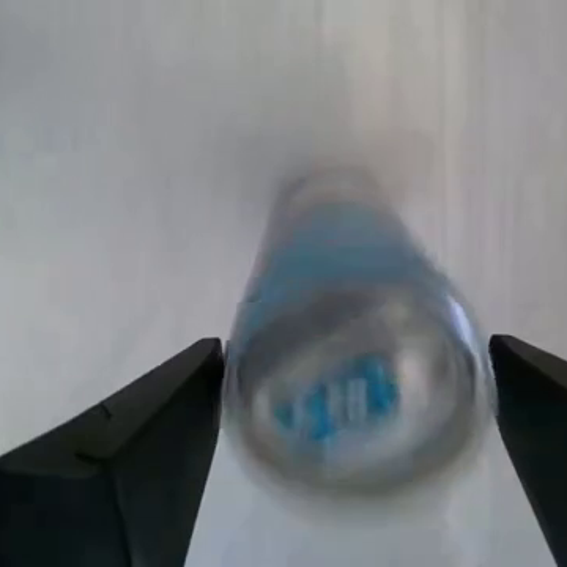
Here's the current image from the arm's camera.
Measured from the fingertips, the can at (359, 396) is 1.4 centimeters away.
